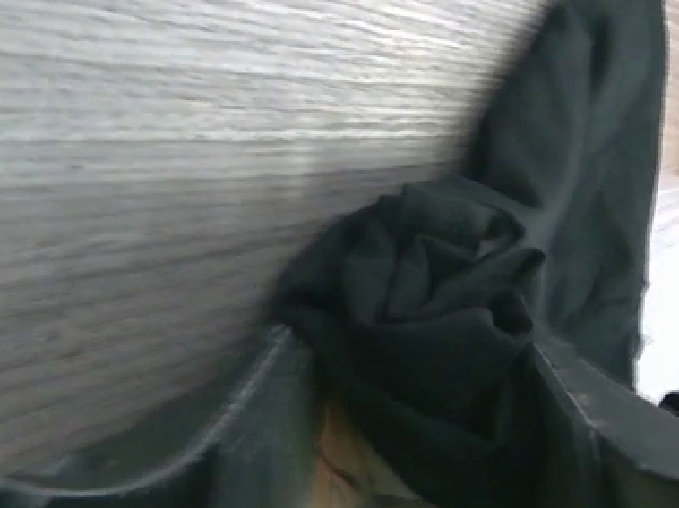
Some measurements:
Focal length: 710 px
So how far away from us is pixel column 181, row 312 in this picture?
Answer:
I'd estimate 12.9 cm.
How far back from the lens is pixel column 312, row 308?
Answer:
It's roughly 14.2 cm from the lens.
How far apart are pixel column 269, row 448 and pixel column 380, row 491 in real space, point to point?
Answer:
Approximately 3.6 cm.
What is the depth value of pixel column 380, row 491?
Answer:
The camera is 13.1 cm from pixel column 380, row 491.
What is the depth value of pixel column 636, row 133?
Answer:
Approximately 24.6 cm.
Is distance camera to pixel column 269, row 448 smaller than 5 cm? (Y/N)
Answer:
N
